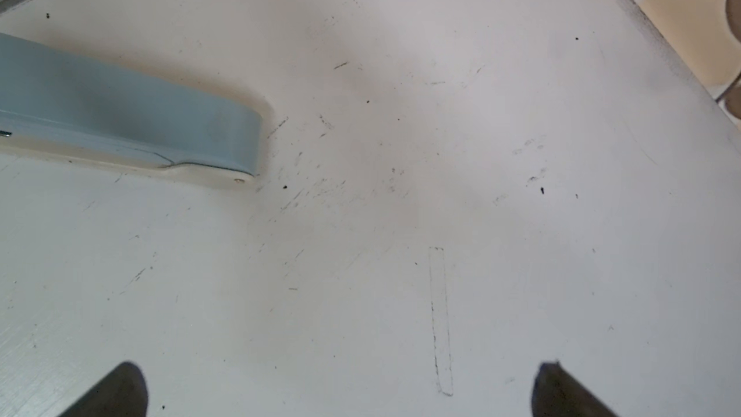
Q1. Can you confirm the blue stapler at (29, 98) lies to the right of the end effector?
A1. no

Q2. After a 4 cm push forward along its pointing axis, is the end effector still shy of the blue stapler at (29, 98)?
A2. yes

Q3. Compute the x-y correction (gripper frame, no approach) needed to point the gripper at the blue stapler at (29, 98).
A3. 13.1 cm to the left, 3.7 cm up

